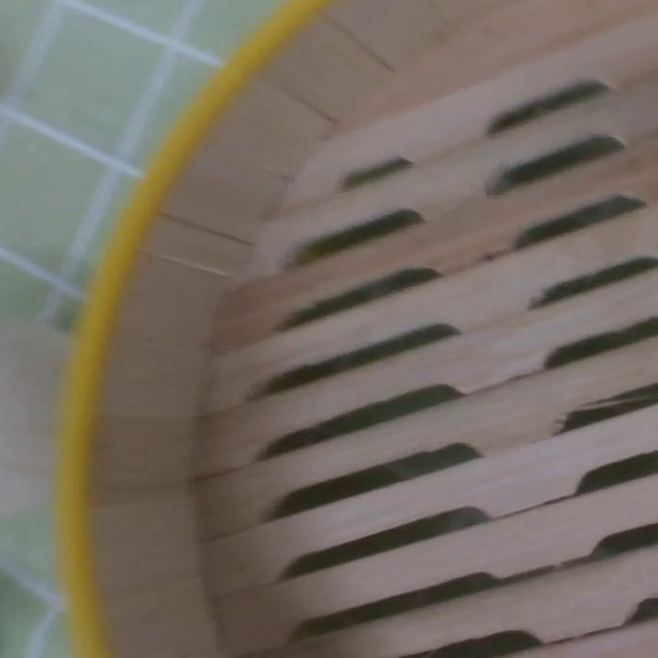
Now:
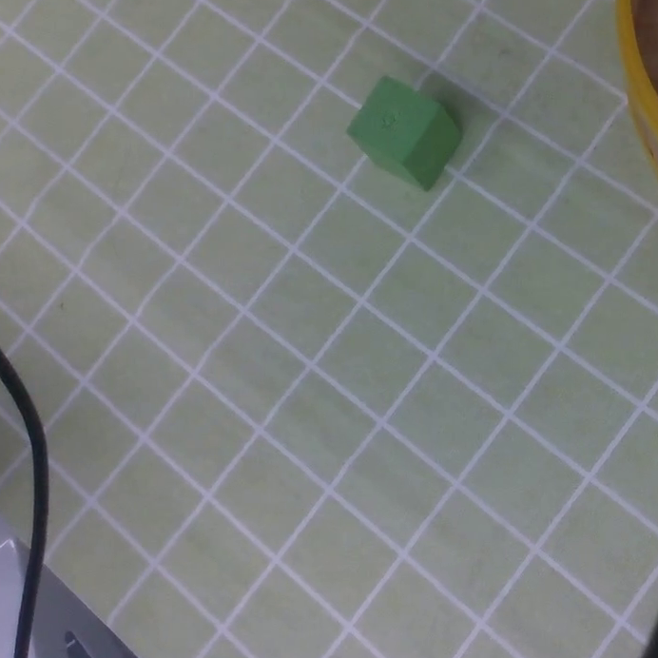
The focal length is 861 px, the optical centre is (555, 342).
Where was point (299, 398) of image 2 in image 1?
out of view
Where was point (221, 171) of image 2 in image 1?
out of view
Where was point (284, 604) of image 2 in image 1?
out of view
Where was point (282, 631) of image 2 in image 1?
out of view
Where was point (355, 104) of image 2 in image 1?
out of view
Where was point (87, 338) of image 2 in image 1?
out of view
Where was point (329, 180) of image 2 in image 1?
out of view
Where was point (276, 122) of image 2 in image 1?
out of view
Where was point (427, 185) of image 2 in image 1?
out of view
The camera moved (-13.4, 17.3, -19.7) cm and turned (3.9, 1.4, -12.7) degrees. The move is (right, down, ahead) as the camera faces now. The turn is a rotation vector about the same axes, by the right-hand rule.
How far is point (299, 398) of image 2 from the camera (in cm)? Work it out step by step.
In image 1: out of view, so can't triangulate
Depth ~ 42.3 cm
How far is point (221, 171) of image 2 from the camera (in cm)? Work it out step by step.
In image 1: out of view, so can't triangulate
Depth ~ 45.9 cm
